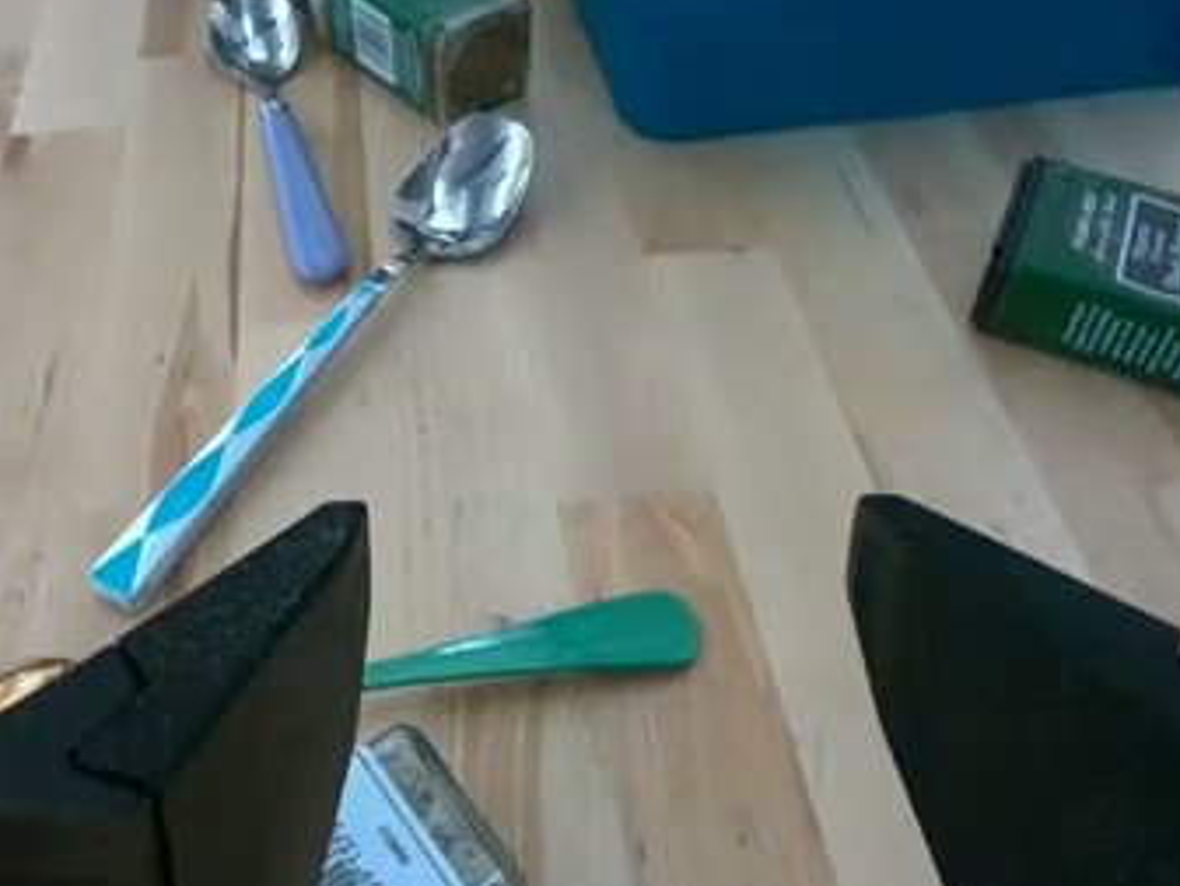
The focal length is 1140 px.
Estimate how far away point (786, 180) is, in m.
0.395
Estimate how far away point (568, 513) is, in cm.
30.2
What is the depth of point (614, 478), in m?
0.310
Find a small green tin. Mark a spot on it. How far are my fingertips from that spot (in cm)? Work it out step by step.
Where the fingertips would meet: pixel (615, 545), depth ≈ 11.0 cm
Small green tin: pixel (1143, 281), depth ≈ 31.5 cm
Ahead = object depth − fingertip depth = 31.5 − 11.0 = 20.5 cm
Right of the fingertips ≈ 16.7 cm
Down from the fingertips ≈ -3.7 cm
Straight-line distance = √(ahead² + right² + down²) = √(20.5² + 16.7² + (-3.7)²) = 26.7 cm
